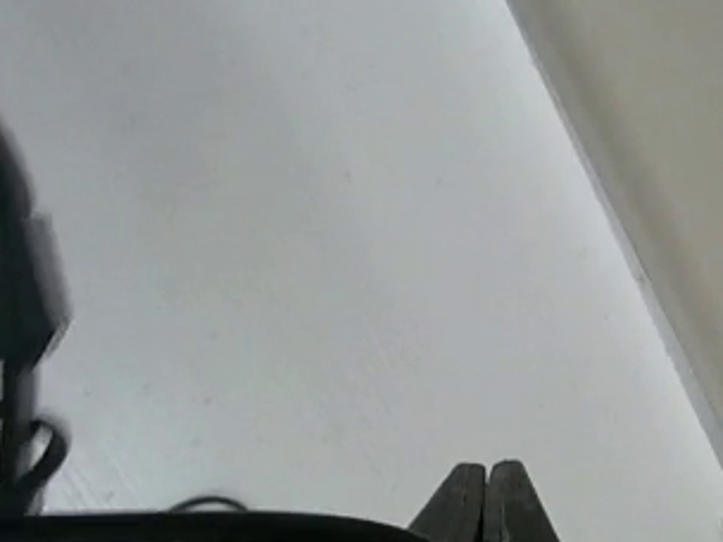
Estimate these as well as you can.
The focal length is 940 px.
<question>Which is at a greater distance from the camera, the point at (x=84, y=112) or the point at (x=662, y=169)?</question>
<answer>The point at (x=662, y=169)</answer>
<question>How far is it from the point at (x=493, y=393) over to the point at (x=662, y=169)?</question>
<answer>184 mm</answer>
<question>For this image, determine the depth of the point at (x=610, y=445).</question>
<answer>565 mm</answer>
